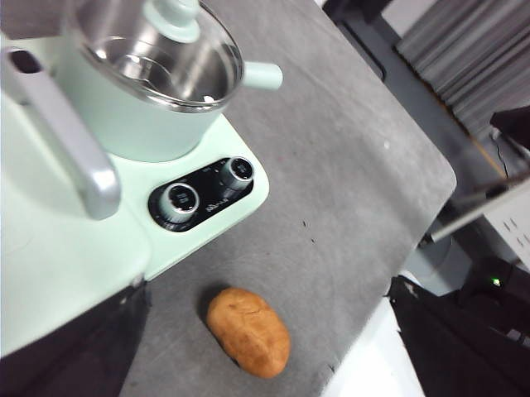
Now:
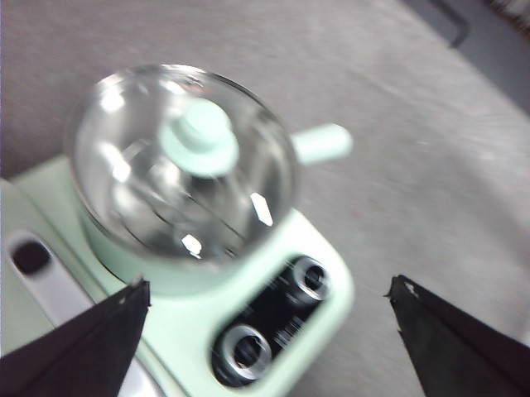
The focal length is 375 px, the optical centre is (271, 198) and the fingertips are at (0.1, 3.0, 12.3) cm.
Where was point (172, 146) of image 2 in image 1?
[151, 13]
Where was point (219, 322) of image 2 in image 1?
[158, 183]
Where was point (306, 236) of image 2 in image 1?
[239, 147]
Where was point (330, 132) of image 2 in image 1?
[268, 68]
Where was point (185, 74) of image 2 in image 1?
out of view
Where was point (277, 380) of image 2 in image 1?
[200, 227]
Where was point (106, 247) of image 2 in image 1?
[79, 80]
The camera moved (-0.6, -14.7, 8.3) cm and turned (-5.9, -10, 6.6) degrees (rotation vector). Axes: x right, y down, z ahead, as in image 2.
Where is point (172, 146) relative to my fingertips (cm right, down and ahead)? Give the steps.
In image 1: (151, 13)
Lens distortion: small
Corrected for the turn = (151, 13) rotated by (5.9, 10, -6.6) degrees = (193, -16)
Disparity in y = -16 - 146 = -162 px
Pixels from centre = -16 - 198 = -214 px
Depth = (focal length * move down - pixels from centre * move ahead) / disparity = (375 * (-14.7) - (-214) * 8.3) / (-162) = (-5512.5 - (-1776.2)) / (-162) = -3736.3 / (-162) = 23.1 cm
Right of the camera = (x - centre x) * depth / focal length = (172 - 271) * 23.1 / 375 = -6.1 cm
Down from the camera = (y - centre y) * depth / focal length = (146 - 198) * 23.1 / 375 = -3.2 cm
From the fingertips = (right, down, depth) - fingertips = (-6.1, -3.2, 23.1) - (0.1, 3.0, 12.3) = (-6.2, -6.2, 10.8) cm
Between the fingers? no
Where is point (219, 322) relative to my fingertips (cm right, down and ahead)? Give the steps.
In image 1: (158, 183)
Lens distortion: small
Corrected for the turn = (158, 183) rotated by (5.9, 10, -6.6) degrees = (223, 154)
Disparity in y = 154 - 322 = -168 px
Pixels from centre = 154 - 198 = -44 px
Depth = (focal length * move down - pixels from centre * move ahead) / disparity = (375 * (-14.7) - (-44) * 8.3) / (-168) = (-5512.5 - (-365.2)) / (-168) = -5147.3 / (-168) = 30.6 cm
Right of the camera = (x - centre x) * depth / focal length = (219 - 271) * 30.6 / 375 = -4.2 cm
Down from the camera = (y - centre y) * depth / focal length = (322 - 198) * 30.6 / 375 = 10.1 cm
From the fingertips = (right, down, depth) - fingertips = (-4.2, 10.1, 30.6) - (0.1, 3.0, 12.3) = (-4.3, 7.1, 18.3) cm
Between the fingers? no
